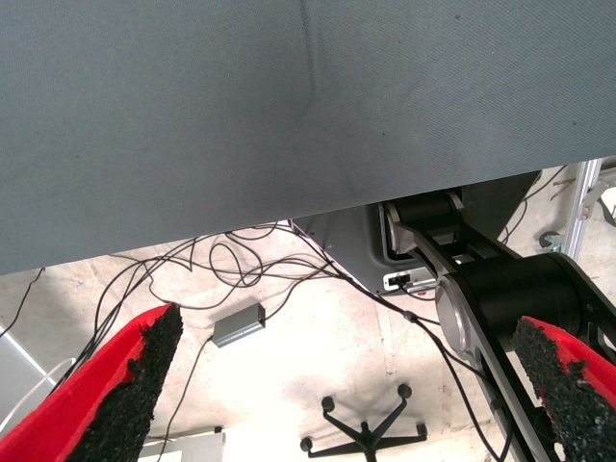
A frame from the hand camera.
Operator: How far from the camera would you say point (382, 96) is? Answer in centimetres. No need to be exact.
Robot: 19
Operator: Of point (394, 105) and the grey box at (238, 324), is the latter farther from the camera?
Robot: Yes
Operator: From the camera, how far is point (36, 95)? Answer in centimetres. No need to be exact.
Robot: 17
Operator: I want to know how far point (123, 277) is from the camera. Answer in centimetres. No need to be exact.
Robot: 131
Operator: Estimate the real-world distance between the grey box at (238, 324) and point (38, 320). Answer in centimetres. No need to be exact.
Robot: 74
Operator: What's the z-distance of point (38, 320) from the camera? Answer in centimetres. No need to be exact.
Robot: 139
